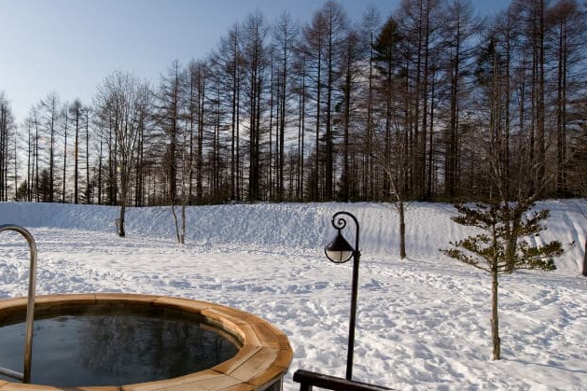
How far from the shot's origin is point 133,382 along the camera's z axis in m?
3.08

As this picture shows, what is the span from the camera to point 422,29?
2609cm

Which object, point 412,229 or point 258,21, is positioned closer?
point 412,229

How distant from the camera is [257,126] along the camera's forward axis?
28.8 metres

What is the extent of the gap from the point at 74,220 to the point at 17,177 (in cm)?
1631

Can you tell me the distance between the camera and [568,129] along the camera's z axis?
21045 millimetres

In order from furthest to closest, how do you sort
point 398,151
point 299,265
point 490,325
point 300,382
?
point 398,151 → point 299,265 → point 490,325 → point 300,382

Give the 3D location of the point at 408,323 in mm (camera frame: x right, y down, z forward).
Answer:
(1803, 2097, 7146)

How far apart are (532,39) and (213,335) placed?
27141 millimetres

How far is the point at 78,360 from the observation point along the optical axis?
333cm

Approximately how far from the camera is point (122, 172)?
1912 centimetres

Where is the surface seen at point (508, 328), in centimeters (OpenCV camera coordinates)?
(345, 220, 748)

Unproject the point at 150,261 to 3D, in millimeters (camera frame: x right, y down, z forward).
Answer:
(-4365, 2003, 11973)

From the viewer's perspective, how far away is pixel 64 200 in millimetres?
34578

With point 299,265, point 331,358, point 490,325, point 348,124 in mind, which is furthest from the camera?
point 348,124

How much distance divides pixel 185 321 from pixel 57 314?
1.39 m

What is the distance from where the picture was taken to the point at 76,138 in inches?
1346

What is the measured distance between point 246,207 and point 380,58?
1205cm

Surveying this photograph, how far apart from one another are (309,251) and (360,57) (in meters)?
14.6

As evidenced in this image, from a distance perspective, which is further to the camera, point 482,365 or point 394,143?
point 394,143

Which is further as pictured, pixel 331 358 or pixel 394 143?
pixel 394 143

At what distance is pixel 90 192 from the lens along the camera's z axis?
33977 mm

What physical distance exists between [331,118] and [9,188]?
97.8ft
